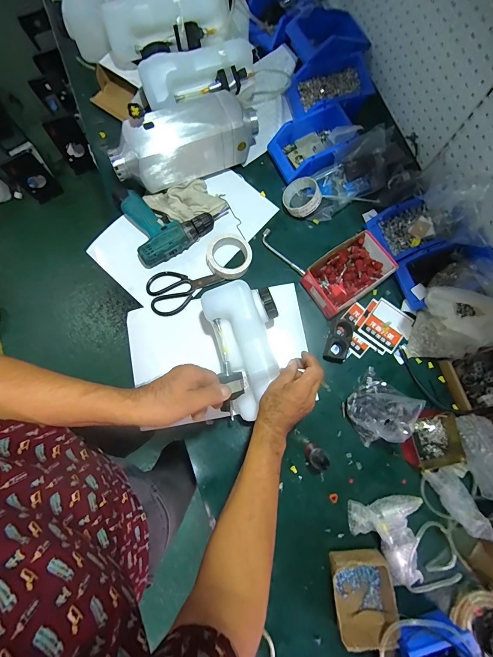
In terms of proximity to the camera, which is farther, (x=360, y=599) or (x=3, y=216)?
(x=3, y=216)

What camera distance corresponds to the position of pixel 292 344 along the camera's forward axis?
2.310ft

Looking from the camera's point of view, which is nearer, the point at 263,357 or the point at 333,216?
the point at 263,357

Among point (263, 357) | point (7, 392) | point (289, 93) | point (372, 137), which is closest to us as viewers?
point (7, 392)

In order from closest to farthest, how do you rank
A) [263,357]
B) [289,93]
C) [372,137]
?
[263,357] < [372,137] < [289,93]

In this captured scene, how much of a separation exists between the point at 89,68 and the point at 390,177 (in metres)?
0.850

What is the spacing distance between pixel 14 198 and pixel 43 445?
1.625 meters

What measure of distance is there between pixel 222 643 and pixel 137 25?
1.016 meters

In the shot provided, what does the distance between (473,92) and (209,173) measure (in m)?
0.545

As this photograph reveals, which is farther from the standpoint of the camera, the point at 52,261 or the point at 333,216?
the point at 52,261

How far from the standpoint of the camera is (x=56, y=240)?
59.26 inches

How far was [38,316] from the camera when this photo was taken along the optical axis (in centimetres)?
143.9

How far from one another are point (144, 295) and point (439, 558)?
2.672 feet

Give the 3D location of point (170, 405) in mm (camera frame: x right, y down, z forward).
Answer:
(-95, 97, 382)

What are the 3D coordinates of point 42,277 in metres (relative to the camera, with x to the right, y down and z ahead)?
(-1.001, -0.248, 1.497)

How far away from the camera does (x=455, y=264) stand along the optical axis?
67.4 centimetres

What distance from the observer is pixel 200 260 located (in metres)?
0.741

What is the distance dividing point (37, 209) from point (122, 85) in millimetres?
973

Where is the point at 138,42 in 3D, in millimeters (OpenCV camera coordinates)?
(-238, -630, 674)

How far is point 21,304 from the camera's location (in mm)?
1451

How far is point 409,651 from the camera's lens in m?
0.505

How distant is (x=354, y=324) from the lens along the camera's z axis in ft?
2.265

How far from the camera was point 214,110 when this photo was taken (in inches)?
26.17
